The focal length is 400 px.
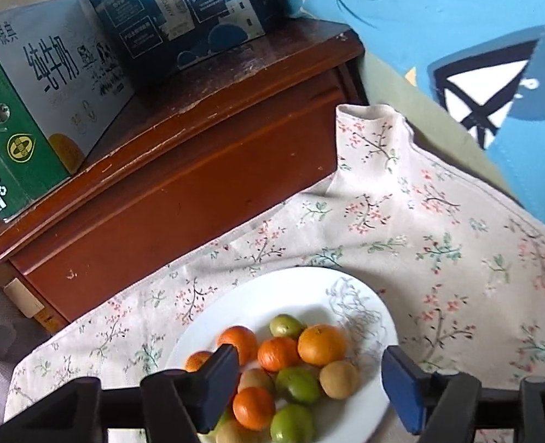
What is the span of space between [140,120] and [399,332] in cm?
33.6

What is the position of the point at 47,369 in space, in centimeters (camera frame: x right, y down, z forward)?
(-30.1, 18.5, 45.2)

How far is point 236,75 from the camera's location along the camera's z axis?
38.7cm

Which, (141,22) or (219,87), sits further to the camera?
(141,22)

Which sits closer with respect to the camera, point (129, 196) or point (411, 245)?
point (411, 245)

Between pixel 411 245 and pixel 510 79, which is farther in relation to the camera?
pixel 411 245

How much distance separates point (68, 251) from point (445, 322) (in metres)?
0.40

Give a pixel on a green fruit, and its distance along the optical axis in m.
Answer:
(298, 385), 0.262 m

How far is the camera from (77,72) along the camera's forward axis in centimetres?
45.6

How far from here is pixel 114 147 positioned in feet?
1.25

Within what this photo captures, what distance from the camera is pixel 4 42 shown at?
1.028 feet

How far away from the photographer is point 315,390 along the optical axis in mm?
259

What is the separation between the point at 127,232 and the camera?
438 mm

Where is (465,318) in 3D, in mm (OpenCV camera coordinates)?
(143, 70, 272)

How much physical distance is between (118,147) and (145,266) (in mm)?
156

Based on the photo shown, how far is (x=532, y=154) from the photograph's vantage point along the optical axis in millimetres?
182

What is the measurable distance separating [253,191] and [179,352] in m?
0.19

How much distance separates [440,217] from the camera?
328 mm
